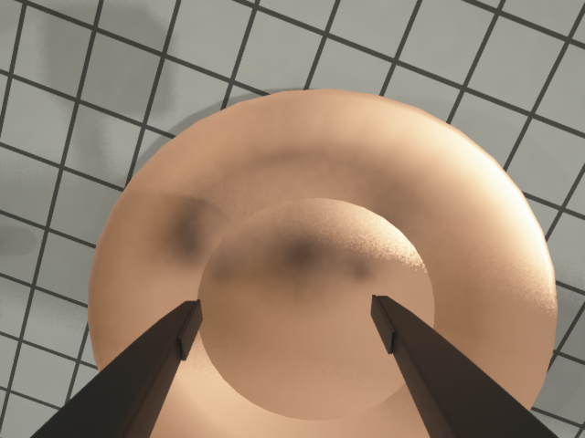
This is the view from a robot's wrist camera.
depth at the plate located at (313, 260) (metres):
0.162
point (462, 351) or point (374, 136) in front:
point (374, 136)
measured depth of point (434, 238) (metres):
0.154
